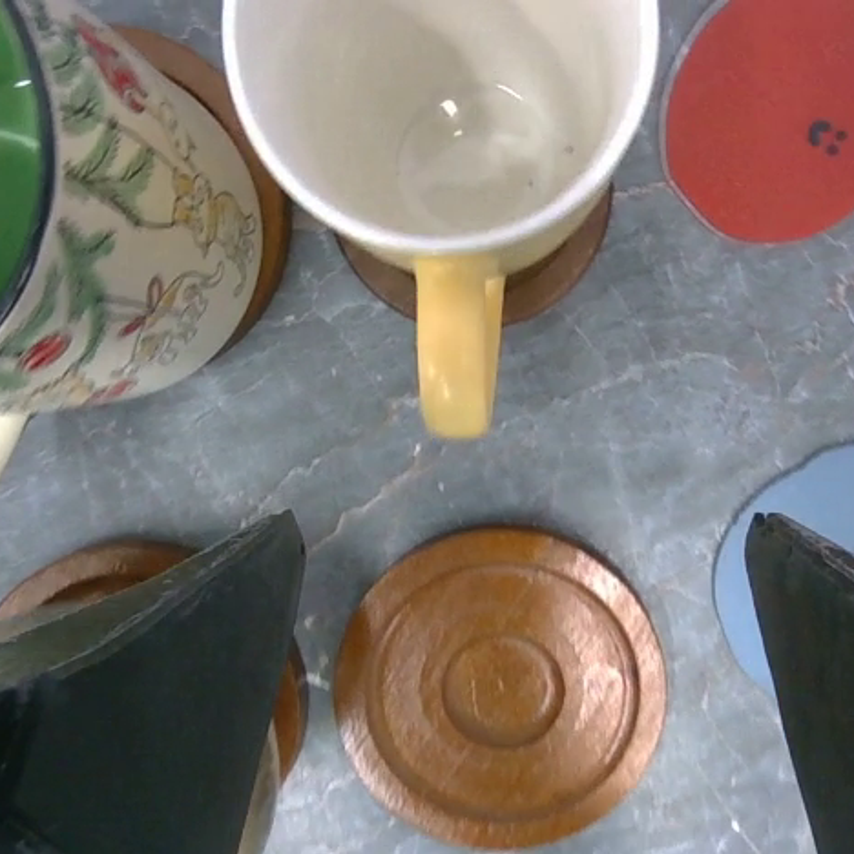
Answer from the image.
Versus the painted mug @ (10, 218), is the cream mug @ (440, 114) further right or further left in the image?
(1) right (2) left
(1) right
Select right or left: which side of the red coaster @ (794, 90) is the gripper on in the image?
(1) left (2) right
(1) left
Using the bare brown coaster @ (499, 665) as the anchor, say whether the red coaster @ (794, 90) is right or left of it in the image.
(1) right (2) left
(1) right
Using the red coaster @ (794, 90) as the origin, is the bare brown coaster @ (499, 665) up or down along the image's vertical axis?
(1) up (2) down
(2) down
Which way, up or down in the image, would the bare brown coaster @ (499, 665) have to slide to end up at the cream mug @ (440, 114)?
(1) up (2) down
(1) up
